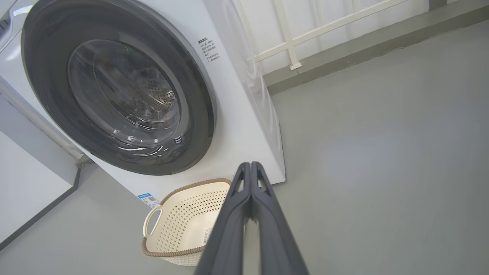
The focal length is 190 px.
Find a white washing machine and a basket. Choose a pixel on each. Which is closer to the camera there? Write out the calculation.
White washing machine: at (135, 71), depth ≈ 45.7 cm
Basket: at (189, 208), depth ≈ 66.2 cm
Compare the depths: 45.7 < 66.2
Closer: white washing machine
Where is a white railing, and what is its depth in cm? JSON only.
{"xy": [360, 13], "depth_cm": 100.6}
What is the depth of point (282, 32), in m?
1.09
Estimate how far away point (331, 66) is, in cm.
111.0
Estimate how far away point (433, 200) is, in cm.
40.5
